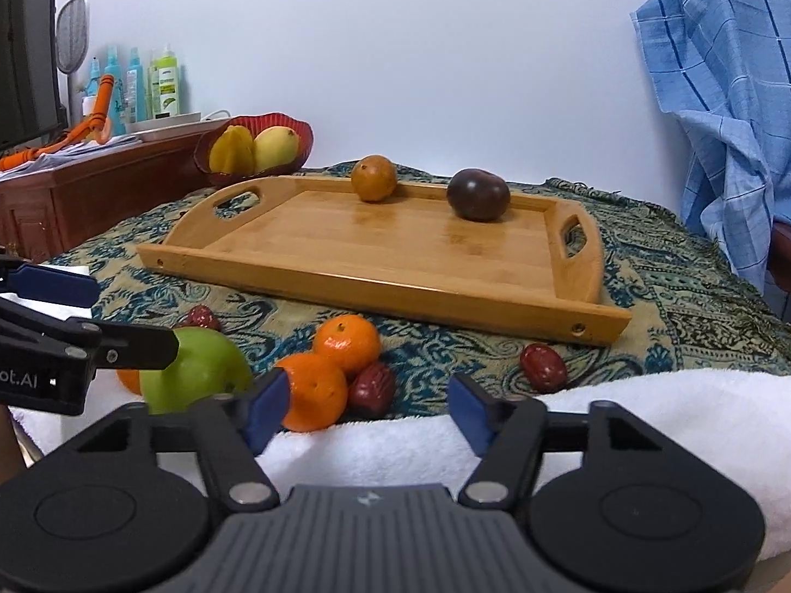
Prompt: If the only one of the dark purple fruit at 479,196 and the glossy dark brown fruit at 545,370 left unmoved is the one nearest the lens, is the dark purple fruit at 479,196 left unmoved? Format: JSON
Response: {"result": "no"}

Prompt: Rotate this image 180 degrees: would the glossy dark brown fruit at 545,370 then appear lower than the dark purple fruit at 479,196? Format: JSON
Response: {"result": "no"}

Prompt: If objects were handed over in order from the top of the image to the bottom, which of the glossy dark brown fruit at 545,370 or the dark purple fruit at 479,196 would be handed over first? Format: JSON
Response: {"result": "the dark purple fruit"}

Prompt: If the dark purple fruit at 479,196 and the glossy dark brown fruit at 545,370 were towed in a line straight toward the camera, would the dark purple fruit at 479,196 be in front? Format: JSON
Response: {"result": "no"}

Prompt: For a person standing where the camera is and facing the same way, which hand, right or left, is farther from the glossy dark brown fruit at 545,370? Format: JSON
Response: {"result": "left"}

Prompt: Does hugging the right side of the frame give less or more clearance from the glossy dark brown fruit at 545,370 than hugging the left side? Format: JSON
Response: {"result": "less"}

